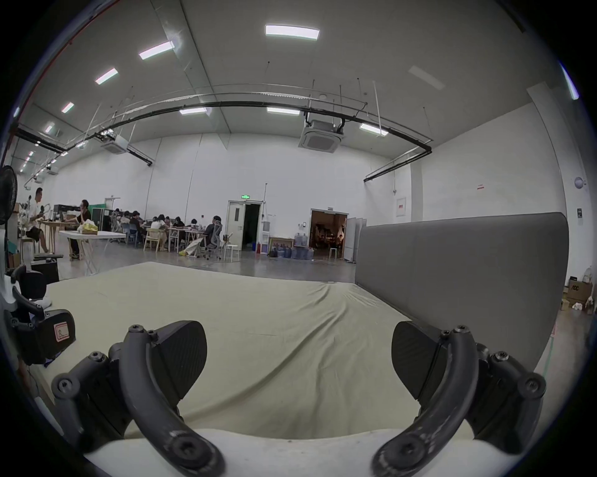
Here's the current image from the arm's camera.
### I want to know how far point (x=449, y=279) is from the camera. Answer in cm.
54 centimetres.

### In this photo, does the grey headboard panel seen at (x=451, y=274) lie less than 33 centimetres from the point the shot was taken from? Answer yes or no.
No.

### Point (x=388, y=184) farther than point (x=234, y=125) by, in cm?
136 centimetres.

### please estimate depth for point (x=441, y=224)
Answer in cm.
62 centimetres.

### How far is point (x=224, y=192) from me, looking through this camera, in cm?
685 centimetres.

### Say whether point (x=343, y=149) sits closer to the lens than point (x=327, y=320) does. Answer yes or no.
No.

